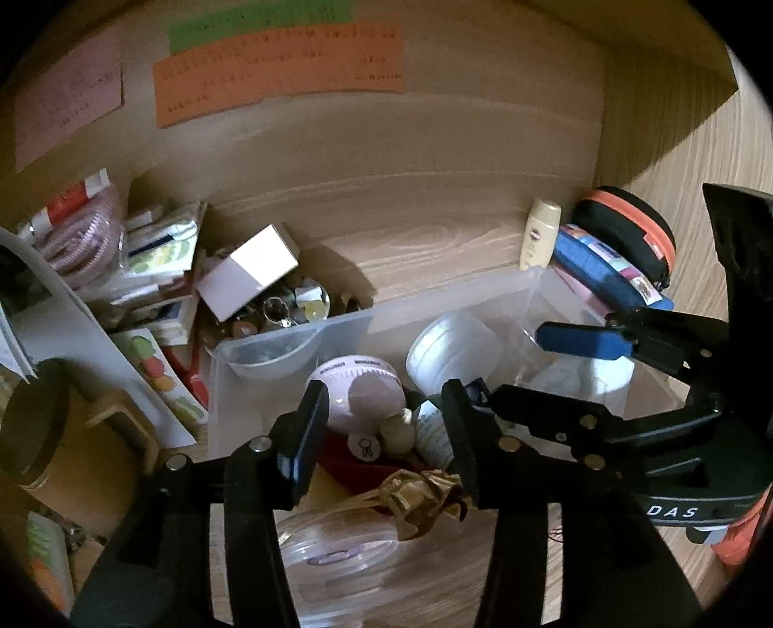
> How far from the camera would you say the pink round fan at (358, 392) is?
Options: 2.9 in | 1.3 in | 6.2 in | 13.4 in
6.2 in
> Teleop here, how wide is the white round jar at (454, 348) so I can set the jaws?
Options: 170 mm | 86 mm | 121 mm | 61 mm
61 mm
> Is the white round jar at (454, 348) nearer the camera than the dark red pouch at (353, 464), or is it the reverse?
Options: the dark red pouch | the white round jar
the dark red pouch
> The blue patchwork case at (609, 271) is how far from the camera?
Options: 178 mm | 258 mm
258 mm
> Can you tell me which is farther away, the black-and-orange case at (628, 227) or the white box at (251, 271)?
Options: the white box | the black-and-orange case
the black-and-orange case
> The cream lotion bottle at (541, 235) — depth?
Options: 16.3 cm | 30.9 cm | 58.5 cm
30.9 cm
